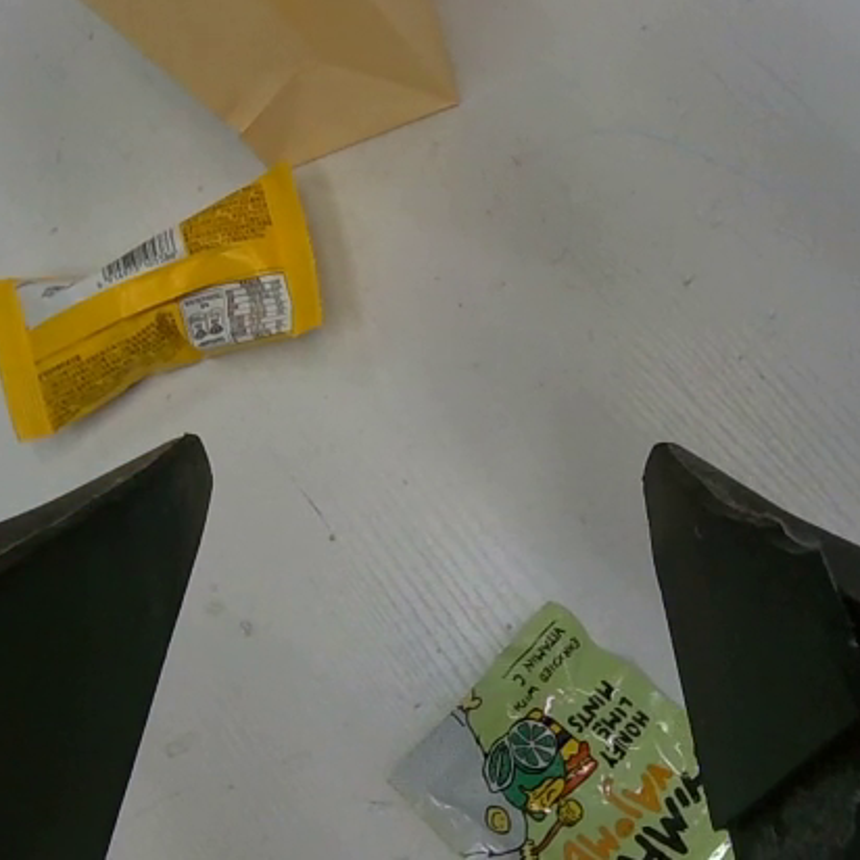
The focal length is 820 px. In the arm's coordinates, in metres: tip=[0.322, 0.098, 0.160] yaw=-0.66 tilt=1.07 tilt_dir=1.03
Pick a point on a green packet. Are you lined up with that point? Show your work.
Green packet: at (564, 760)
Going straight down, the gripper lands at: (533, 487)
Error right in the picture ≈ 0.011 m
Error up in the picture ≈ -0.089 m
Picture right, in the arm's axes = (cos(yaw), sin(yaw)) = (cos(-0.66), sin(-0.66)) = (0.790, -0.613)
Picture up, in the arm's axes = (-sin(yaw), cos(yaw)) = (0.613, 0.790)
Move = error right × picture right + error up × picture up = 0.011 × (0.790, -0.613) + (-0.089) × (0.613, 0.790) = (-0.046, -0.077) m
Target = tip + move = (0.322, 0.098) + (-0.046, -0.077) = (0.276, 0.021) m
Distance to move = √((-0.046)² + (-0.077)²) = 0.090 m
Lined up (within 0.02 m)? 0.090 ≥ 0.02, so no
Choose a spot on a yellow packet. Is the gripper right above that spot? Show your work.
Yellow packet: at (220, 284)
Going straight down, the gripper lands at: (533, 487)
Error right in the picture ≈ -0.112 m
Error up in the picture ≈ 0.074 m
Picture right, in the arm's axes = (cos(yaw), sin(yaw)) = (cos(-0.66), sin(-0.66)) = (0.790, -0.613)
Picture up, in the arm's axes = (-sin(yaw), cos(yaw)) = (0.613, 0.790)
Move = error right × picture right + error up × picture up = -0.112 × (0.790, -0.613) + 0.074 × (0.613, 0.790) = (-0.043, 0.127) m
Target = tip + move = (0.322, 0.098) + (-0.043, 0.127) = (0.279, 0.225) m
Distance to move = √((-0.043)² + 0.127²) = 0.134 m
Lined up (within 0.02 m)? 0.134 ≥ 0.02, so no
